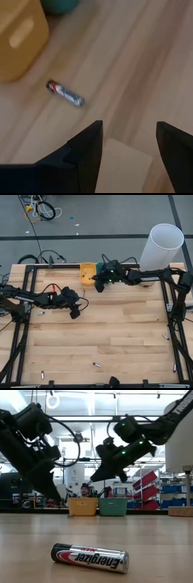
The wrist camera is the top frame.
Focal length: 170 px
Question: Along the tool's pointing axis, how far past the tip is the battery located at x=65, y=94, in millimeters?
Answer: 65

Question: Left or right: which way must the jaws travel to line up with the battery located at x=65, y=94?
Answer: left

